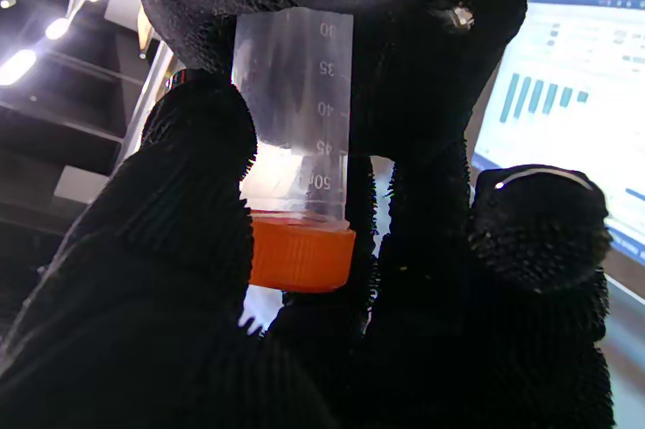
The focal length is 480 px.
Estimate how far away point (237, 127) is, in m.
0.096
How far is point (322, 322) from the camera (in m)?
0.124
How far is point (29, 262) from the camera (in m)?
3.017
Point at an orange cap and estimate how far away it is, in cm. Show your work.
Pixel: (301, 250)
Opposite edges: (292, 291), (305, 221)
Span in the image = √((305 − 292)² + (291 − 221)²) = 71 px
Real span ≈ 1.7 cm
Depth = focal length × real span ÷ span in the image = 480 × 1.7 ÷ 71 = 11.5 cm
